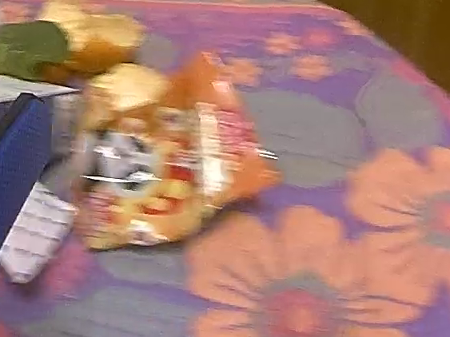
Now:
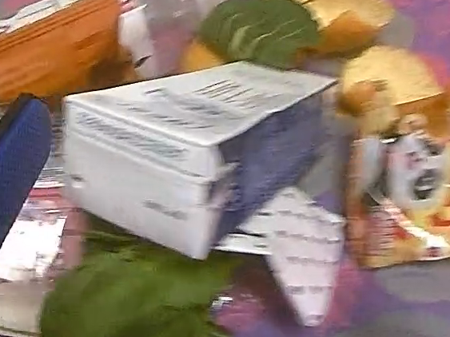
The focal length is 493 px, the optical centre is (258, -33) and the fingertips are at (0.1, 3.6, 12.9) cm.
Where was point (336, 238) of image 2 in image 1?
[62, 221]
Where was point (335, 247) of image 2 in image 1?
[59, 227]
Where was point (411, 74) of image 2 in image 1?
[149, 88]
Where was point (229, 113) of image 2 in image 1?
out of view
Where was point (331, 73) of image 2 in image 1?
[77, 85]
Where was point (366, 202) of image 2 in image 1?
[82, 190]
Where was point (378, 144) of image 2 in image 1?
[91, 141]
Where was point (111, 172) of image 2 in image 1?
out of view
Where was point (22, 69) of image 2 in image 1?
out of view
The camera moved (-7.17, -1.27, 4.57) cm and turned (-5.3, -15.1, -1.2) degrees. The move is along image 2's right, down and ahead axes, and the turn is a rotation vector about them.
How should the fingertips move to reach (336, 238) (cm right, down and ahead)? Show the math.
In image 1: (62, 221)
Lens distortion: too large to triangulate
Depth ~ 18.5 cm
Right of the camera ~ 3.3 cm
Down from the camera ~ 11.5 cm
Offset = (right, down, depth) - fingertips = (3.3, 11.5, 18.5) - (0.1, 3.6, 12.9) = (3.2, 7.9, 5.6) cm
Between the fingers? no
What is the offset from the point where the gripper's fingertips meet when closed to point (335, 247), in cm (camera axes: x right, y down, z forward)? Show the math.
In image 1: (59, 227)
Lens distortion: too large to triangulate
Depth ~ 17.9 cm
Right of the camera ~ 3.2 cm
Down from the camera ~ 11.6 cm
Offset = (right, down, depth) - fingertips = (3.2, 11.6, 17.9) - (0.1, 3.6, 12.9) = (3.1, 8.0, 5.0) cm
Between the fingers? no
